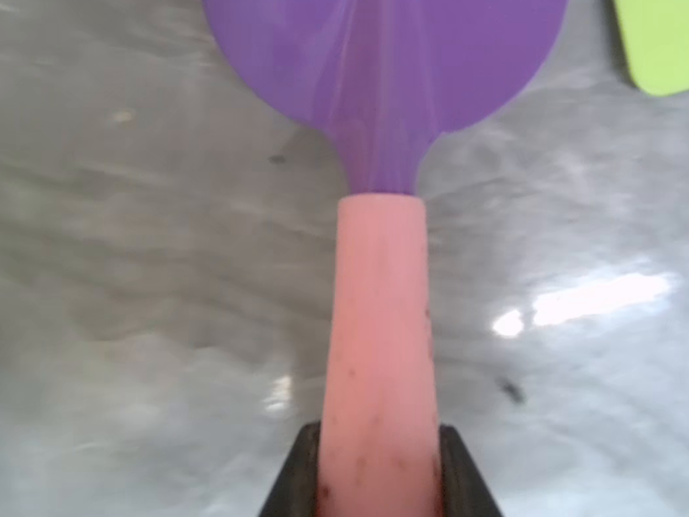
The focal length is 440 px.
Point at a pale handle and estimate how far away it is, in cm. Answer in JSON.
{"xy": [380, 506], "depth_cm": 7.1}
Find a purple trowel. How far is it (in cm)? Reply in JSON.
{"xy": [332, 66], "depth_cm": 10.2}
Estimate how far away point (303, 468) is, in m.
0.08
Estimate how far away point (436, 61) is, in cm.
9.8
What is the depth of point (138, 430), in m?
0.12
